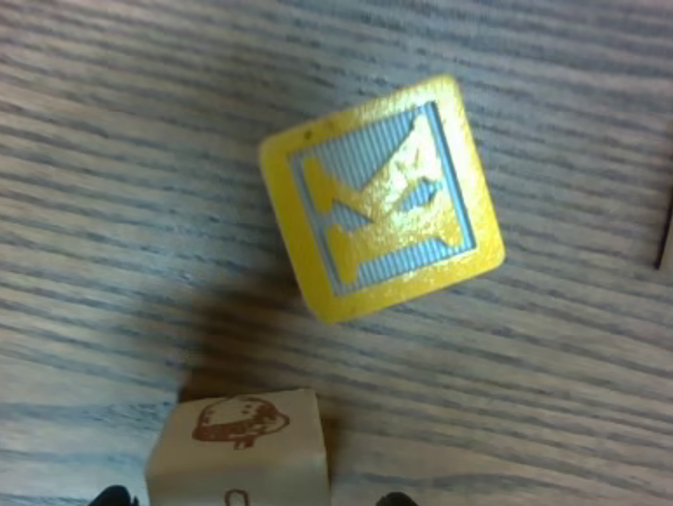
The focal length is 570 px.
How much is the width of the yellow cube at (373, 177)?
3.0 centimetres or so.
